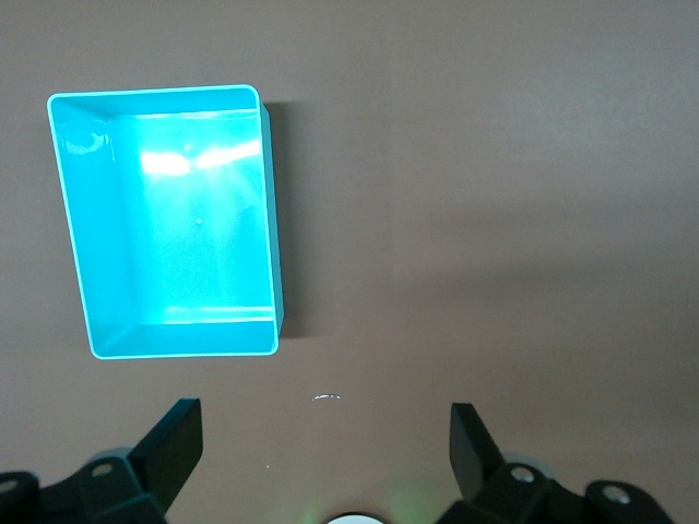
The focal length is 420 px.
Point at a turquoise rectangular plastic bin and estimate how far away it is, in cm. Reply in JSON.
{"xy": [166, 168], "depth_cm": 58.6}
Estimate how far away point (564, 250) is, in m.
0.607
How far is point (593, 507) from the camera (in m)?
0.094
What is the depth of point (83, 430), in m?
0.672
